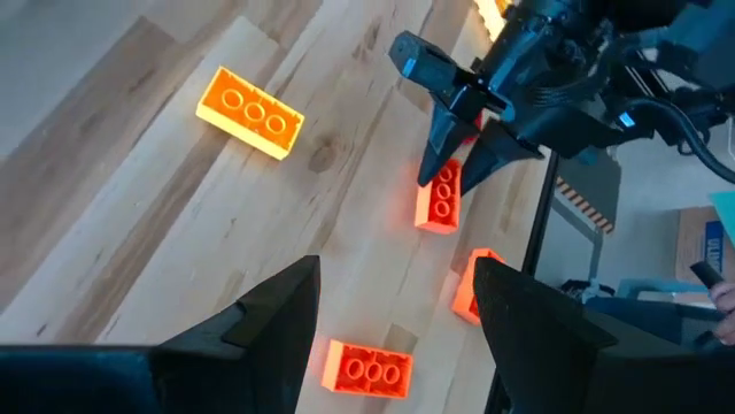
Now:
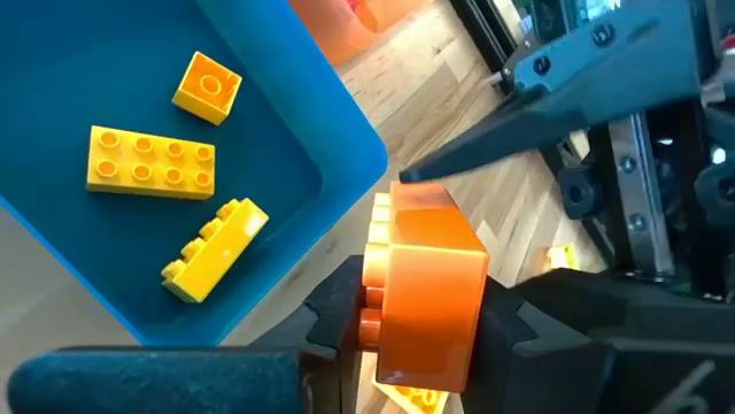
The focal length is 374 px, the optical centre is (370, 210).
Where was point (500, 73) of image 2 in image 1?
out of view
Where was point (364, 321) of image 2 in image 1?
moved
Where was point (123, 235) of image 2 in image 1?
out of view
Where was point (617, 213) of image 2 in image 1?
moved
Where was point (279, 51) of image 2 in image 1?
out of view
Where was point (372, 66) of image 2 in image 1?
out of view
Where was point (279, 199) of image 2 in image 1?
out of view
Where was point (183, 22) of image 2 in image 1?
out of view
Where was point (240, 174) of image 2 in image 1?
out of view
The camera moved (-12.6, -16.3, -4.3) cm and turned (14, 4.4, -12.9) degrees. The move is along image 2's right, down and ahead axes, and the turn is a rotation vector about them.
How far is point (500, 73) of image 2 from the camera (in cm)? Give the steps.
In image 1: out of view, so can't triangulate
Estimated depth ≈ 50.8 cm
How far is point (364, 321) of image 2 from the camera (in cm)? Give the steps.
In image 1: it moved, so can't triangulate
Estimated depth ≈ 8.3 cm
